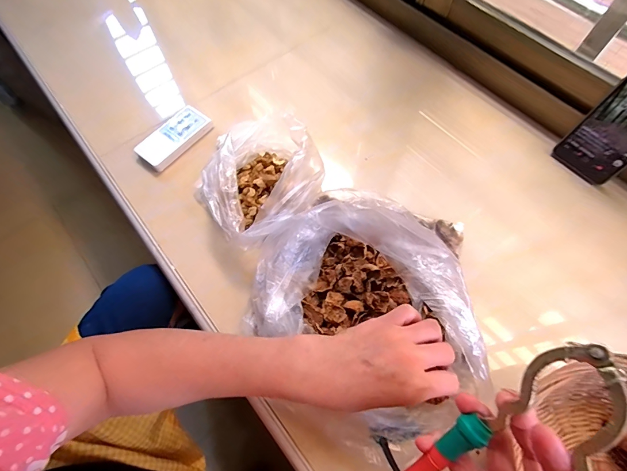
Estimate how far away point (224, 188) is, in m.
0.37
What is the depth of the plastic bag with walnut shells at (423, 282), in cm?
31.6
